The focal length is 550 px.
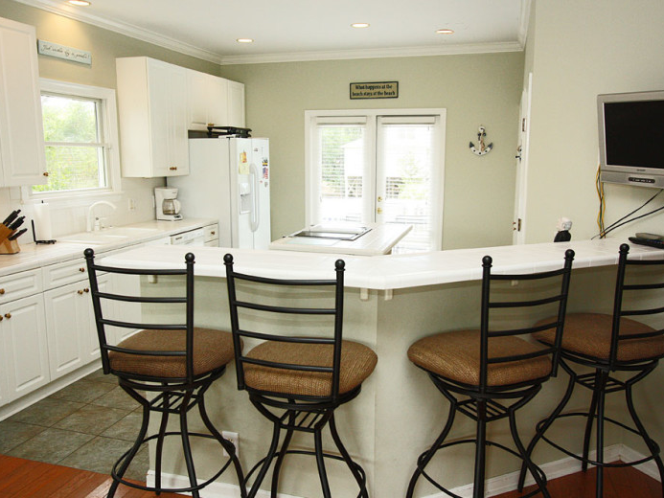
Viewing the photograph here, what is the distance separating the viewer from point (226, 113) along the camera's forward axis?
241 inches

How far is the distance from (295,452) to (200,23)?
3967 mm

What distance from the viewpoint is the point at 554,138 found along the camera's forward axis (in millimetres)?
2955

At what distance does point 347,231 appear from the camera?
4837 millimetres

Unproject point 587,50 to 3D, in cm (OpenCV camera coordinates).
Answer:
(128, -100, 280)

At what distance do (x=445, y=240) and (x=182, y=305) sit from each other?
429 centimetres

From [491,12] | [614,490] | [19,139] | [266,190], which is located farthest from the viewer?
[266,190]

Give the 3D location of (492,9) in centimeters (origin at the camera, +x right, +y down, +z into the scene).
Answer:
(125, -186, 432)

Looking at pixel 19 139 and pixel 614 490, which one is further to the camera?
pixel 19 139

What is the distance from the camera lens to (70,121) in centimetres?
439

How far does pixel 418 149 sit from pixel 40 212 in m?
3.88

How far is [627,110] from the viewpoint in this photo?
2.55 metres

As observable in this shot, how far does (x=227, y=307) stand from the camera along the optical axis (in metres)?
2.32

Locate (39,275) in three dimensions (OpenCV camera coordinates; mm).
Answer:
(-1812, 163, 3374)

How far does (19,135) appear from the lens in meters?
3.53

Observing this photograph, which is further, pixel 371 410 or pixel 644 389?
pixel 644 389

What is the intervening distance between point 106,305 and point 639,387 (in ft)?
11.3

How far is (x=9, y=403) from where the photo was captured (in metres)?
3.24

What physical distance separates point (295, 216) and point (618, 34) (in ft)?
14.3

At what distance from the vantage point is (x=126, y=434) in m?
3.07

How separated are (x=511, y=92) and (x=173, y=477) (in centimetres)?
496

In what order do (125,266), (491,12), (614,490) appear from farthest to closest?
(491,12) > (614,490) > (125,266)
